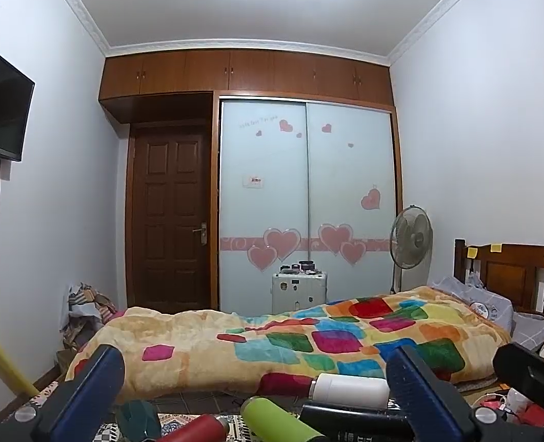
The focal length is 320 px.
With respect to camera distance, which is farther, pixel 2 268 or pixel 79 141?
pixel 79 141

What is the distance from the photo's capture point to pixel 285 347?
2.885ft

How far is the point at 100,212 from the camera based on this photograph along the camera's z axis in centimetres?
243.5

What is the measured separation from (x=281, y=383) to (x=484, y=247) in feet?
4.675

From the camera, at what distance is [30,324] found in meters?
1.271

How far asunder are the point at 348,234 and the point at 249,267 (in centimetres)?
82.5

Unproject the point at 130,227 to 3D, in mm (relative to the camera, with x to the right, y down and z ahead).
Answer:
(-1372, 44, 2855)

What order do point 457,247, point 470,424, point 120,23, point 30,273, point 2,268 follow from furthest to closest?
point 120,23 > point 457,247 > point 30,273 > point 2,268 > point 470,424

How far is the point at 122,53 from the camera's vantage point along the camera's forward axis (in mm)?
2270

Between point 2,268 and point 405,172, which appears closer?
point 2,268

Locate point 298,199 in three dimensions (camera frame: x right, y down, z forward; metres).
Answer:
(0.203, -0.171, 2.448)

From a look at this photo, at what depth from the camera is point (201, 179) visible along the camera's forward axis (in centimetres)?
295.0

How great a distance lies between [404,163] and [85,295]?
263.8 centimetres

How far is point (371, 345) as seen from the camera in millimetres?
957

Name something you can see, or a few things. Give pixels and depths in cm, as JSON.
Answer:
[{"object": "lime green cylinder bottle", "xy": [285, 434], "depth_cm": 36.1}, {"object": "standing fan", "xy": [410, 237], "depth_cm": 196.5}, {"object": "dark teal faceted cup", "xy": [138, 427], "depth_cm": 35.6}, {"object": "brown wooden door", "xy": [168, 220], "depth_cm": 290.3}, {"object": "colourful patchwork blanket", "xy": [307, 341], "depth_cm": 96.5}]

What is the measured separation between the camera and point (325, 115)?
2.504m

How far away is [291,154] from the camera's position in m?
2.464

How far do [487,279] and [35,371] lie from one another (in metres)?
2.564
